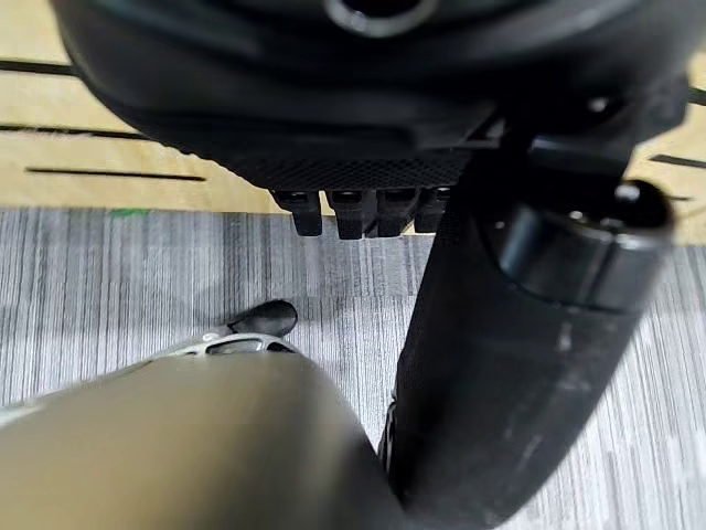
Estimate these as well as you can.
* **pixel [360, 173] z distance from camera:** 6.9 cm.
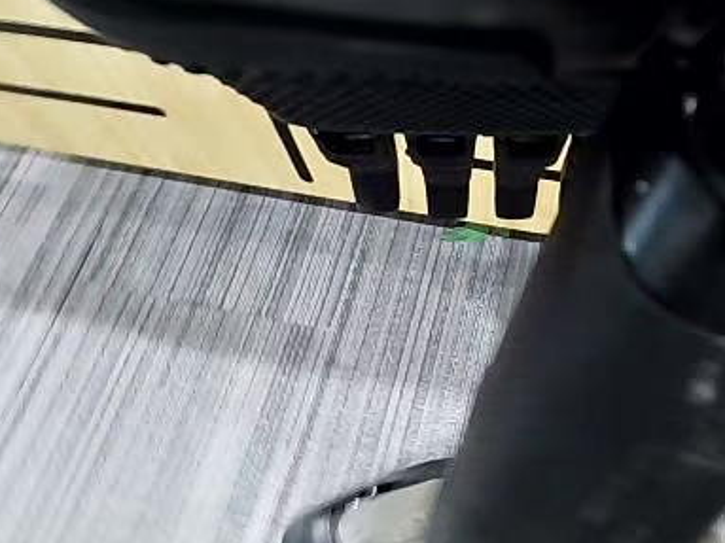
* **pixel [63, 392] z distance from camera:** 76.9 cm.
